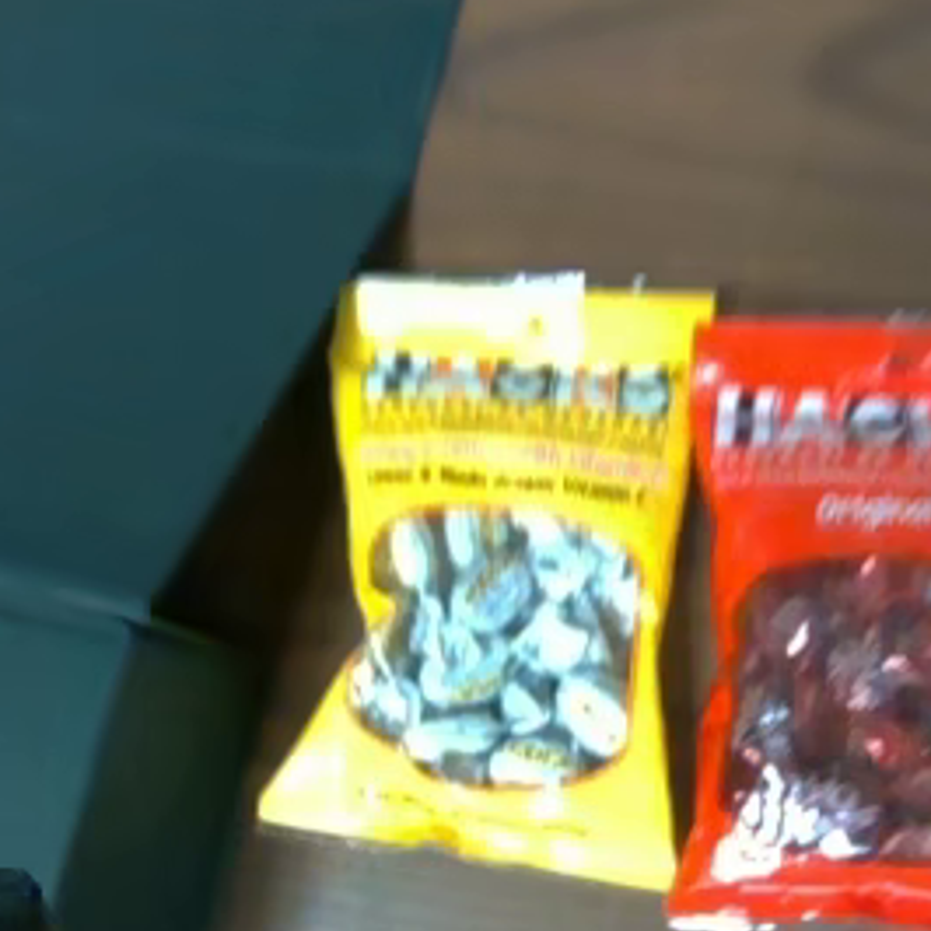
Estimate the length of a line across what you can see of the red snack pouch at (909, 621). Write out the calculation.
Real size ~ 16.1 cm
Edges: (896, 926), (923, 328)
Apparent size = sqrt((923 - 896)**2 + (926 - 328)**2) = 599 px
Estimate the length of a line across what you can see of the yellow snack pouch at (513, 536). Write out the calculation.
Real size ~ 16.7 cm
Edges: (464, 853), (553, 279)
Apparent size = sqrt((553 - 464)**2 + (853 - 279)**2) = 581 px
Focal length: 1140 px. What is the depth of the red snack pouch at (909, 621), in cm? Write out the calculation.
Distance from the camera = focal length * real size / apparent size = 1140 * 16.1 / 599 = 30.6 cm
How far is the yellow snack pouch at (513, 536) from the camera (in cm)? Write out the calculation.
Distance from the camera = focal length * real size / apparent size = 1140 * 16.7 / 581 = 32.8 cm
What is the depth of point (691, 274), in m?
0.35
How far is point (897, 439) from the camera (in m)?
0.31
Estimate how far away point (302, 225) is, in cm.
36.1
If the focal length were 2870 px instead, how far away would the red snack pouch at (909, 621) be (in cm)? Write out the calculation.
Distance from the camera = focal length * real size / apparent size = 2870 * 16.1 / 599 = 77.1 cm
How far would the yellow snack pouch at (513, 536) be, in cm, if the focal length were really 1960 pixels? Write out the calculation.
Distance from the camera = focal length * real size / apparent size = 1960 * 16.7 / 581 = 56.3 cm
